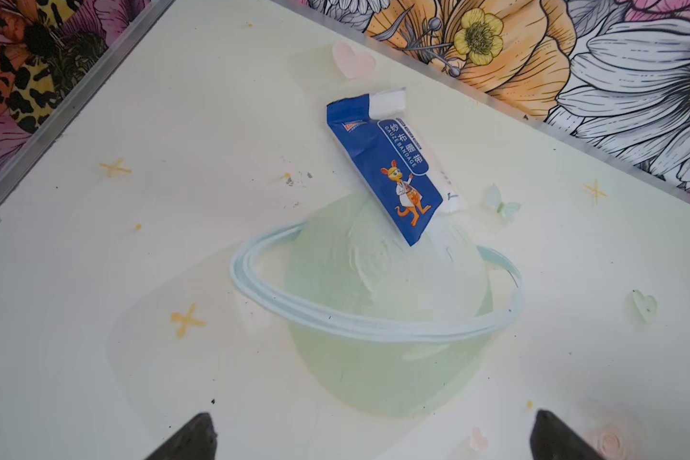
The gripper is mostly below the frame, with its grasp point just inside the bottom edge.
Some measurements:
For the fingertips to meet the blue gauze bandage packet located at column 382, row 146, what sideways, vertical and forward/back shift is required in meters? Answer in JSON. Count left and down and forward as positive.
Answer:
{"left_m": -0.005, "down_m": -0.032, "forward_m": 0.254}
